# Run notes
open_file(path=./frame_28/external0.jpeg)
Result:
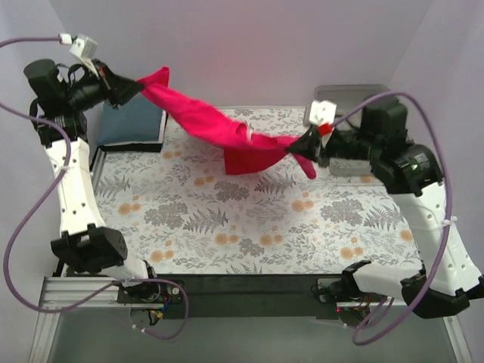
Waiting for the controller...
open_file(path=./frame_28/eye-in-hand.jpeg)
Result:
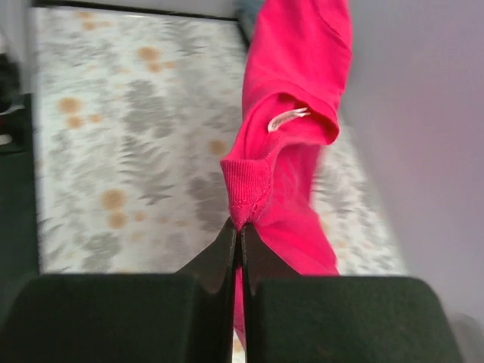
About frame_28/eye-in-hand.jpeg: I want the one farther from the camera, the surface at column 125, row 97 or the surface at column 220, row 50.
the surface at column 220, row 50
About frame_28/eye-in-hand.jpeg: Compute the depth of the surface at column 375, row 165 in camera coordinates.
74.8 centimetres
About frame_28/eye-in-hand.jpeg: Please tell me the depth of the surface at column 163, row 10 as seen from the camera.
75.9 centimetres
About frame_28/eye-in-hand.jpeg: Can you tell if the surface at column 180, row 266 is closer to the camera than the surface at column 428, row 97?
yes
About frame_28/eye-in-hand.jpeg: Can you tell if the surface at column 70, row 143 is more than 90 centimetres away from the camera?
no
